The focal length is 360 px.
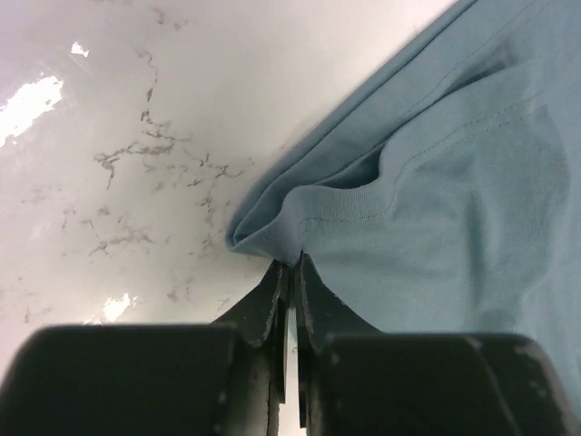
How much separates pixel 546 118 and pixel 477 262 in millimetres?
82

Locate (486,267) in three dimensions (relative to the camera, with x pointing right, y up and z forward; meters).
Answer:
(0.104, -0.026, 0.192)

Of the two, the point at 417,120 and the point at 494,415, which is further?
the point at 417,120

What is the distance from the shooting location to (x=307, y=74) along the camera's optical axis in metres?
0.13

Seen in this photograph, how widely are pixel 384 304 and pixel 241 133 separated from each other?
0.11 m

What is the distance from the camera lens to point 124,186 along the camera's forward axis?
0.12m

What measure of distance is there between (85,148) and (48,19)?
3.5cm

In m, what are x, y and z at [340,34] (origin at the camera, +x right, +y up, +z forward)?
(0.017, 0.069, 0.133)

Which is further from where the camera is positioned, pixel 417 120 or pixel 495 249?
pixel 495 249

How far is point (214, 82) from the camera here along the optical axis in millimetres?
120

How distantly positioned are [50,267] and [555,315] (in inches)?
11.52

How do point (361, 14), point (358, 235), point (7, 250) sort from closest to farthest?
point (7, 250) → point (361, 14) → point (358, 235)

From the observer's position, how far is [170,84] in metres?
0.11

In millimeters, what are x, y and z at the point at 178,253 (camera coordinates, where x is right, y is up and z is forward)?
(-44, -13, 134)

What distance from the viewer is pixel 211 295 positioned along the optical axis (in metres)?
0.14

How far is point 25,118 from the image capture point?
0.10 metres

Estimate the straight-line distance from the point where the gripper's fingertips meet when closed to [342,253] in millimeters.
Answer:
25

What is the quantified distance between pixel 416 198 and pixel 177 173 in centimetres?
10.5

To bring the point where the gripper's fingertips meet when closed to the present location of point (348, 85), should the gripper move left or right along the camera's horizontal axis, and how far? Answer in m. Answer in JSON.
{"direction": "right", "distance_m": 0.023}

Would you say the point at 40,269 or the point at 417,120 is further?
the point at 417,120

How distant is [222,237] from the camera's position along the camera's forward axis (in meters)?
0.14

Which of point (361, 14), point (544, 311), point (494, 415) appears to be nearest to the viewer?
point (494, 415)

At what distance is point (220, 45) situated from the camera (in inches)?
4.59

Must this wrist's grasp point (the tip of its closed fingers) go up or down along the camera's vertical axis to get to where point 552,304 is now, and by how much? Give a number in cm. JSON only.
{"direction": "down", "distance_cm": 3.9}

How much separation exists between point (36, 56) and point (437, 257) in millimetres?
178

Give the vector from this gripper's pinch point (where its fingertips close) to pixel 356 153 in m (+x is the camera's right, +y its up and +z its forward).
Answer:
(0.027, 0.046, 0.001)

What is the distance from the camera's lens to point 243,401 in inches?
1.73
